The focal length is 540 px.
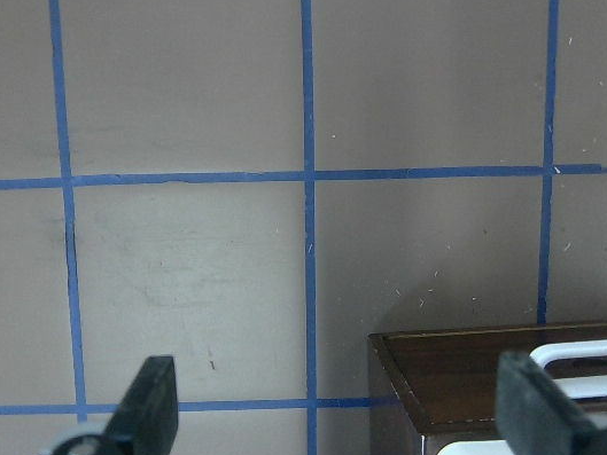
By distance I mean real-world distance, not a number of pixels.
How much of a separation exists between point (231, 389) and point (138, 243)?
0.178 m

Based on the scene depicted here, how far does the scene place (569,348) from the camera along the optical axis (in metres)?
0.389

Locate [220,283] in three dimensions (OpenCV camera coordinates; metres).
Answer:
(-0.084, 0.057, 0.543)

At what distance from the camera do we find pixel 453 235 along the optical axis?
0.545 m

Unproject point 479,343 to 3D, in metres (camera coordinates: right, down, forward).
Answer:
(0.167, 0.111, 0.512)

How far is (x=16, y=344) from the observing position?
543 mm

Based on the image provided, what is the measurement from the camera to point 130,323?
544mm

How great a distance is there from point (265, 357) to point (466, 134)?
11.92 inches

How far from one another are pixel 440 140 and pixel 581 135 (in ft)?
0.466

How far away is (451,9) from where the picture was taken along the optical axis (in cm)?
52.1

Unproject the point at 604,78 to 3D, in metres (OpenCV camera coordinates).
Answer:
(0.297, -0.148, 0.533)

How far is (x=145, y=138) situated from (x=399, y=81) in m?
0.255

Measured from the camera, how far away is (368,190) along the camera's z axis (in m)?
0.537

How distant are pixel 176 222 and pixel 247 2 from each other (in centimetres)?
22.4

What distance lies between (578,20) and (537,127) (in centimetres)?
11.0

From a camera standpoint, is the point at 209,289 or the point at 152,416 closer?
the point at 152,416

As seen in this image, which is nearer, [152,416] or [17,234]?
[152,416]

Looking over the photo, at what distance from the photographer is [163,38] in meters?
0.515

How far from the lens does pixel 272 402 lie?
558 millimetres

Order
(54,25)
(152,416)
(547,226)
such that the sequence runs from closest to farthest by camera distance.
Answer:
(152,416), (54,25), (547,226)

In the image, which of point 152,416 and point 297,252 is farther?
point 297,252

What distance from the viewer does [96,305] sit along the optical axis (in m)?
0.541

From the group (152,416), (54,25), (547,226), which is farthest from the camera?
(547,226)
